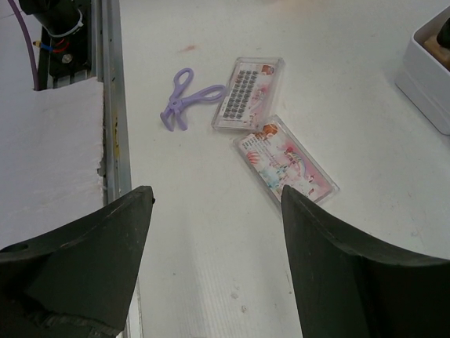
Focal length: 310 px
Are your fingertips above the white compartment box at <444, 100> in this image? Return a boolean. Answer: False
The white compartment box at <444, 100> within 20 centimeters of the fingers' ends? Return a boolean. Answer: False
